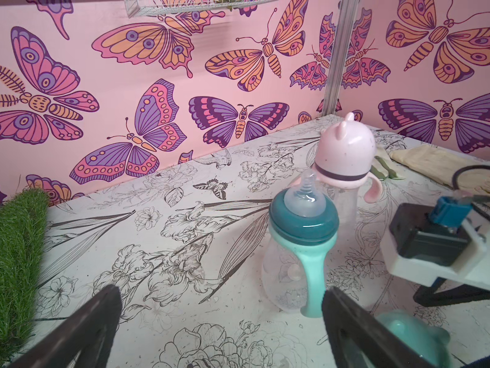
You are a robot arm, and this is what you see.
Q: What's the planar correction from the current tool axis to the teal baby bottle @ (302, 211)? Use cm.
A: right: 7.7 cm; down: 2.6 cm
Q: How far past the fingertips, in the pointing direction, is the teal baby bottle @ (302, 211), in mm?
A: about 101 mm
